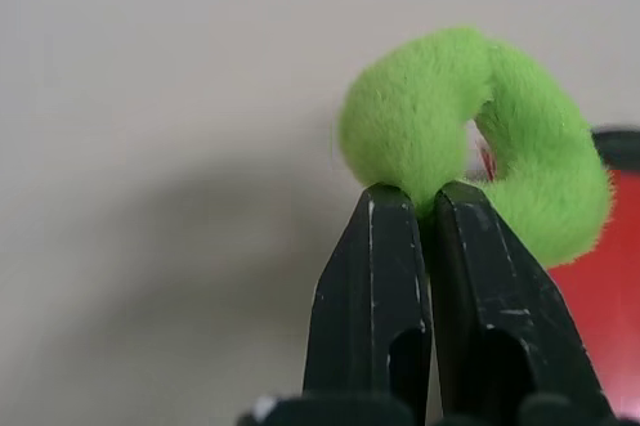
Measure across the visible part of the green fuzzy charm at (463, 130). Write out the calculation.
Physical span ≈ 6.3 cm
Edge pixels: (355, 81), (611, 198)
Apparent span = sqrt((611 - 355)^2 + (198 - 81)^2) = 281 px
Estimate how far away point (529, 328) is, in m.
0.061
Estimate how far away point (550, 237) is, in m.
0.106
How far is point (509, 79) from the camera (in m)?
0.110
